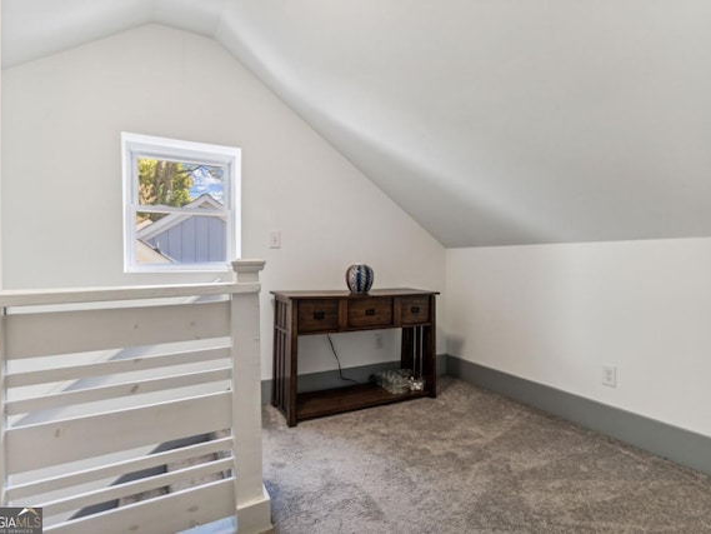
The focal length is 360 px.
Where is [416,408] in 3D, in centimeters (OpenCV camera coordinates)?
(41, 94, 237)

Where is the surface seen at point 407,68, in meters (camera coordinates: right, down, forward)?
(0.24, -0.89, 1.61)

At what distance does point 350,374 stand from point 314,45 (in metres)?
2.16

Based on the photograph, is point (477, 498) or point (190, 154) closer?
point (477, 498)

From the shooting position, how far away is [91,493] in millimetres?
1127

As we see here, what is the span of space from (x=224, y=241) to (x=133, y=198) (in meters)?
0.58

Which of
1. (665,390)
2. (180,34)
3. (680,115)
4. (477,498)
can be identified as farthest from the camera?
(180,34)

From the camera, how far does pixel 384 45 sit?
1577 millimetres

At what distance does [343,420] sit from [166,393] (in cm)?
107

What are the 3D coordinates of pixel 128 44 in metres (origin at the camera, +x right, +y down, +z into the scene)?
(-1.30, -1.28, 2.09)

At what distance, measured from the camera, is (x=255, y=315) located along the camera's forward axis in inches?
51.4

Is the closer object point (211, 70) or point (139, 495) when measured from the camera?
point (139, 495)

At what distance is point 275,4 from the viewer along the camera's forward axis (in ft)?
5.57

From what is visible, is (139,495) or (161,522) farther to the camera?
(139,495)

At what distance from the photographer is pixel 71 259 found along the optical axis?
1.97 m

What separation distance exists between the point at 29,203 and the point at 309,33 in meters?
1.66

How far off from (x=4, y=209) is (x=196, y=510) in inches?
69.0

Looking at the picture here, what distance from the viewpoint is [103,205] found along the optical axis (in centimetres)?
204

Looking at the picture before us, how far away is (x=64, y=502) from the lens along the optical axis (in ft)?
3.59

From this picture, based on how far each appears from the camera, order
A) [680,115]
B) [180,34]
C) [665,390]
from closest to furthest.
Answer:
1. [680,115]
2. [665,390]
3. [180,34]

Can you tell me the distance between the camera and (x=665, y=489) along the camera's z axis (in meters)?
1.49

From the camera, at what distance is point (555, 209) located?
1958 millimetres

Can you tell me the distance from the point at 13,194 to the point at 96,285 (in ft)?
1.90
